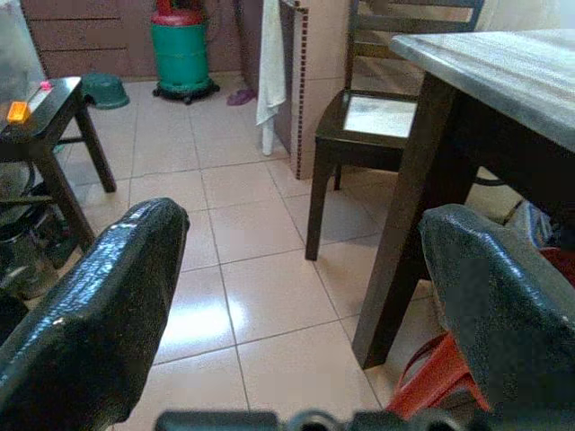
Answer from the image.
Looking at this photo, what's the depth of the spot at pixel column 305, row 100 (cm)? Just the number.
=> 127.5
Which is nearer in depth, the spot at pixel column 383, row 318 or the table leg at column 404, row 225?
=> table leg at column 404, row 225
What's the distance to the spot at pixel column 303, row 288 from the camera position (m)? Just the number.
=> 1.050
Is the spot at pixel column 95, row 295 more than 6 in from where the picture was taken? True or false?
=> false
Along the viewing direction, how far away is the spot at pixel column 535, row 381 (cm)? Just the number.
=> 6.2
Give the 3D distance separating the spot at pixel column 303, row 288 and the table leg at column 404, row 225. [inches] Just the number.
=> 21.0
